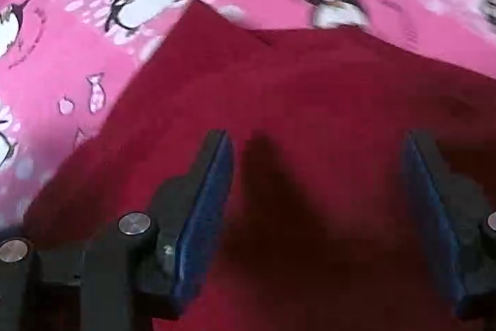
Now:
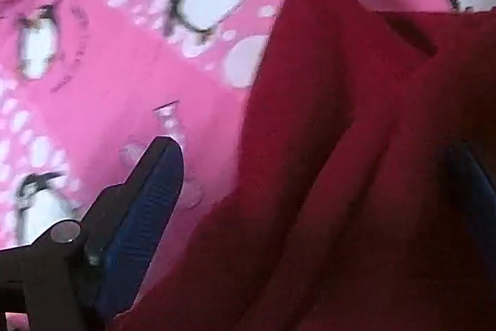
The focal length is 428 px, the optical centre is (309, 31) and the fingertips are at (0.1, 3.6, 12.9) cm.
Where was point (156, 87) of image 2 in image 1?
[89, 65]
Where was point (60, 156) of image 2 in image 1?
[6, 110]
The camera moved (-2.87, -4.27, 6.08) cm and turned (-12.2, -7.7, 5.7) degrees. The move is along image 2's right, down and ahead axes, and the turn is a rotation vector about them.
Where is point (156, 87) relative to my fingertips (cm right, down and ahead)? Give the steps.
Same point in image 1: (89, 65)
Lens distortion: noticeable, but triangulation still works here
Without the rotation = (89, 65) rotated by (12.2, 7.7, -5.7) degrees = (157, -8)
Shift in y = -8 − 87 = -95 px
Pixels from centre = -8 − 31 = -39 px
Depth = (focal length × move down − pixels from centre × move ahead) / shift = (428 × (-4.27) − (-39) × 6.08) / (-95) = (-1827.56 − (-237.12)) / (-95) = -1590.44 / (-95) = 16.7 cm
Right of the camera ≈ -6.3 cm
Down from the camera ≈ 2.3 cm
From the fingertips = (right, down, depth) − fingertips = (-6.3, 2.3, 16.7) − (0.1, 3.6, 12.9) = (-6.4, -1.3, 3.8) cm
Would closing now pinch that exact spot? no
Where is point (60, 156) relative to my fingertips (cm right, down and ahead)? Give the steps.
Same point in image 1: (6, 110)
Lens distortion: noticeable, but triangulation still works here
Without the rotation = (6, 110) rotated by (12.2, 7.7, -5.7) degrees = (94, 40)
Shift in y = 40 − 156 = -116 px
Pixels from centre = 40 − 31 = 9 px
Depth = (focal length × move down − pixels from centre × move ahead) / shift = (428 × (-4.27) − 9 × 6.08) / (-116) = (-1827.56 − 54.72) / (-116) = -1882.28 / (-116) = 16.2 cm
Right of the camera ≈ -11.1 cm
Down from the camera ≈ 5.6 cm
From the fingertips = (right, down, depth) − fingertips = (-11.1, 5.6, 16.2) − (0.1, 3.6, 12.9) = (-11.2, 2.0, 3.3) cm
Would closing now pinch that exact spot? no
